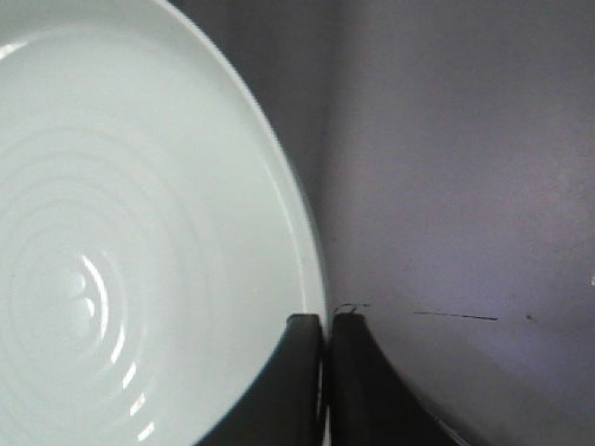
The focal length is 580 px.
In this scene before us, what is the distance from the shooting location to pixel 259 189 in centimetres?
13.5

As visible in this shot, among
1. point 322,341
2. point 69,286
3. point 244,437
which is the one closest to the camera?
point 244,437

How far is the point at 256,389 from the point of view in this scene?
87 mm

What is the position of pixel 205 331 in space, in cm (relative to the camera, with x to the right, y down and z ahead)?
(-2.2, 2.6, 14.2)

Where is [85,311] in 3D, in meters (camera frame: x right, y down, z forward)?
(-0.055, 0.023, 0.157)

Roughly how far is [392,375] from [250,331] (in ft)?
0.178

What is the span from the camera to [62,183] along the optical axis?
6.34 inches

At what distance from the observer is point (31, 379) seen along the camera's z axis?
16.4cm

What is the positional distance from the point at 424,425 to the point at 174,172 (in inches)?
3.61

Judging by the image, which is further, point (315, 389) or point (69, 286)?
point (69, 286)

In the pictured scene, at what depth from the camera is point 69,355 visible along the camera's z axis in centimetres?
15.9

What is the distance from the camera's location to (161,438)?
5.83 inches

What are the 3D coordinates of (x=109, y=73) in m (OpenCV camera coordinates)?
(-0.048, -0.038, 0.152)

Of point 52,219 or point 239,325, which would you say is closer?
point 239,325

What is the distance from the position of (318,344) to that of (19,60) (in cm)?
11.9

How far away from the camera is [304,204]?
13.0cm

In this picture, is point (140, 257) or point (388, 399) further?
point (140, 257)

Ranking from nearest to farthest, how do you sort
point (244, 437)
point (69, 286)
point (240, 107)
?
point (244, 437), point (240, 107), point (69, 286)

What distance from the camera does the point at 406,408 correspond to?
82 mm

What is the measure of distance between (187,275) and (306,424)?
7.2 centimetres

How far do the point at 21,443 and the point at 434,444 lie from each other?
13.8cm

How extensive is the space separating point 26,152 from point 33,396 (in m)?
0.067

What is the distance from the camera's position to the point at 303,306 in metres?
0.130
